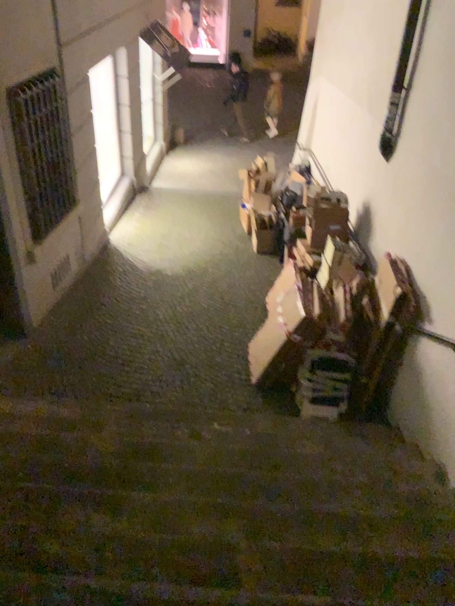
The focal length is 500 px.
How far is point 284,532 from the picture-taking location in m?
2.45

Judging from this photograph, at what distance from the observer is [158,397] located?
4.28 meters

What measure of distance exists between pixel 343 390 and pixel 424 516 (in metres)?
1.52

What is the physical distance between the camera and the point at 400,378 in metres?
4.12

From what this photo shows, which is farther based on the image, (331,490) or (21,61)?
(21,61)

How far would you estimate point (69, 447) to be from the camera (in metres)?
3.20

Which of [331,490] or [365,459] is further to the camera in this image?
[365,459]

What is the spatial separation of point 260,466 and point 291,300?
1.85m

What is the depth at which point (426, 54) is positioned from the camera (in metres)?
3.72

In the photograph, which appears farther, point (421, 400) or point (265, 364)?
point (265, 364)

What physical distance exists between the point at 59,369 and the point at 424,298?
3201mm

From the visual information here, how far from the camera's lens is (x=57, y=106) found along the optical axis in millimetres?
4574

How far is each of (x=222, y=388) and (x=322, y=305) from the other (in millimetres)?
1159

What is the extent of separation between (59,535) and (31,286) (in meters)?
2.88

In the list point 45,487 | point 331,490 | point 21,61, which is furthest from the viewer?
point 21,61

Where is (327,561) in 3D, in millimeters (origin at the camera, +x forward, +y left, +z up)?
(2260, -450, -1186)

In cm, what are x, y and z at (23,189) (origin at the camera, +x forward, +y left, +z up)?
(432, 174, 92)

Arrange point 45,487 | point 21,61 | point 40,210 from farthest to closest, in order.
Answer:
1. point 40,210
2. point 21,61
3. point 45,487

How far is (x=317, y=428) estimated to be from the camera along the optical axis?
4008 mm

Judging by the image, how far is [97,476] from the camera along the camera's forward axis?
114 inches

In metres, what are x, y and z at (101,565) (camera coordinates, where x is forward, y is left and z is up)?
(2.13, 0.53, -1.14)

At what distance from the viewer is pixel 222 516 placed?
2.56 meters

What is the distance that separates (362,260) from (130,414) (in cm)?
259
